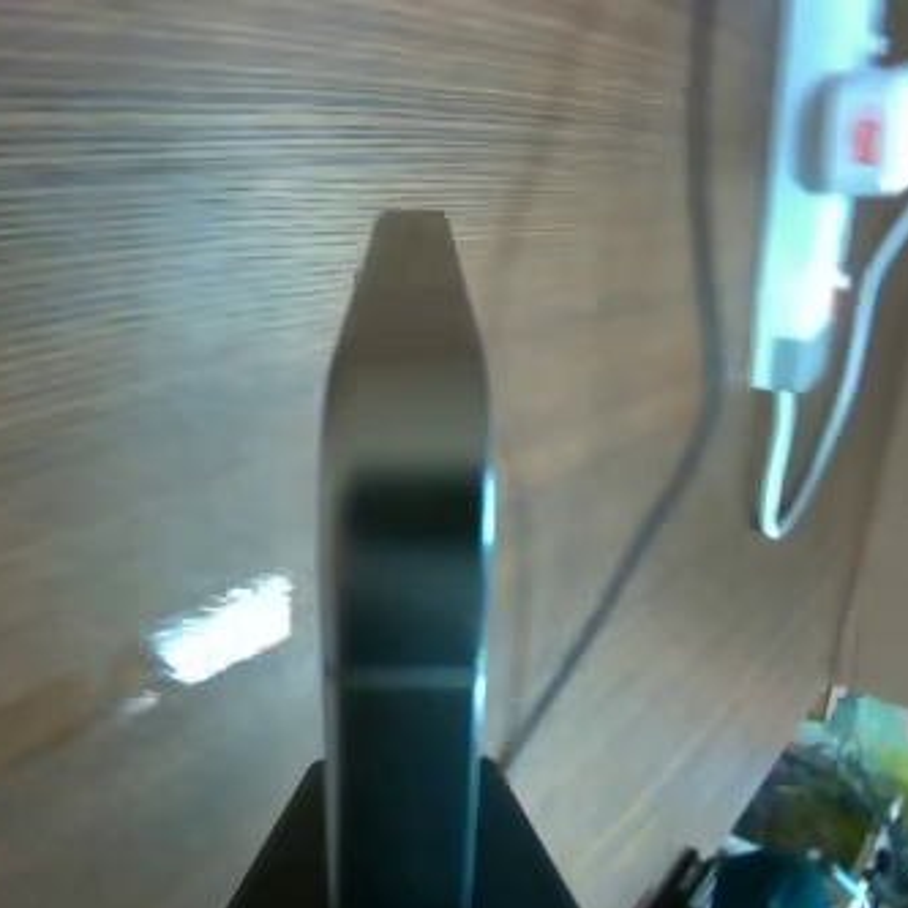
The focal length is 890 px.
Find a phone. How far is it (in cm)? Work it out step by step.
Location: (407, 549)
Edge pixels: (323, 597), (489, 597)
Apparent size = 489 − 323 = 166 px
Actual size ≈ 1.0 cm
Distance from the camera = focal length × actual size / apparent size = 890 × 1.0 / 166 = 5.4 cm
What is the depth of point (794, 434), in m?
0.540
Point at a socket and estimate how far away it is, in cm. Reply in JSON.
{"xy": [805, 227], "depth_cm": 40.2}
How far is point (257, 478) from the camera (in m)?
0.199
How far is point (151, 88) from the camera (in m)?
0.155
